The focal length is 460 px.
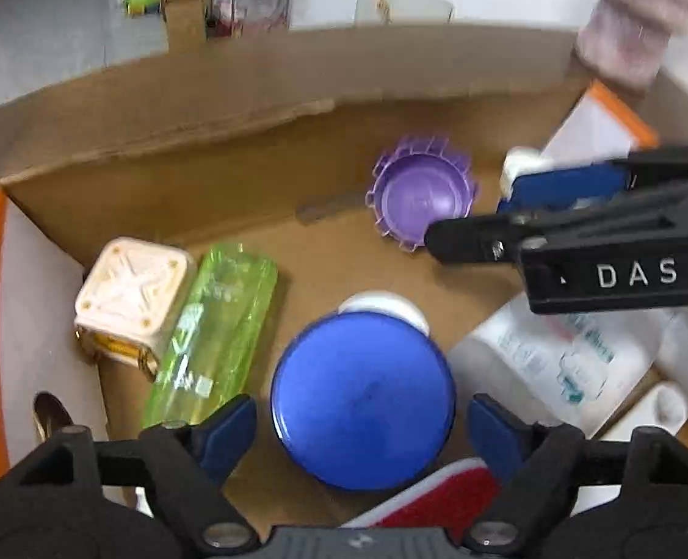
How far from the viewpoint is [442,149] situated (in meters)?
0.23

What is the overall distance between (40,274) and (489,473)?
178 millimetres

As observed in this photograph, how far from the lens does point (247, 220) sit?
22.1cm

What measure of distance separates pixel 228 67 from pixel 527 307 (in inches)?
11.23

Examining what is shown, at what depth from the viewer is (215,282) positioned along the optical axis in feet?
0.55

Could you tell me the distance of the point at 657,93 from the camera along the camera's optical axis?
1.470ft

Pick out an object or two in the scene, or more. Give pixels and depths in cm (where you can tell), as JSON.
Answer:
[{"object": "round blue lid", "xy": [361, 401], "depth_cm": 15.4}, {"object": "small white cap", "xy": [386, 302]}, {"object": "cream square container", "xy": [133, 298], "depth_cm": 15.7}, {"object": "green transparent bottle", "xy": [212, 334]}, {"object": "blurred pink vase", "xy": [652, 5], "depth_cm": 33.8}, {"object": "white labelled bottle", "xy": [548, 364], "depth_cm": 15.0}]

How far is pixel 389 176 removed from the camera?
22.8 centimetres

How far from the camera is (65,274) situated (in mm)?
167

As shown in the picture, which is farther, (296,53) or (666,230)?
(296,53)

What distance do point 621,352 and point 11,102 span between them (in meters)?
0.44

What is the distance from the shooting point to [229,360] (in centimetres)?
15.2

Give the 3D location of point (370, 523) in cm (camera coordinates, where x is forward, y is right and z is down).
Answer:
(12.9, 0.8, 7.6)

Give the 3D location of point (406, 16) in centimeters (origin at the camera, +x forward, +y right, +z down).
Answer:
(107.2, 16.2, -70.9)

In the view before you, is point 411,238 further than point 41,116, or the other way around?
point 41,116

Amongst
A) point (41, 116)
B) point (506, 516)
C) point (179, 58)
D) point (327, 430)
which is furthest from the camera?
point (179, 58)

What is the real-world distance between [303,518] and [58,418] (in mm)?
93

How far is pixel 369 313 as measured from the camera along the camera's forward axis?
17.0cm
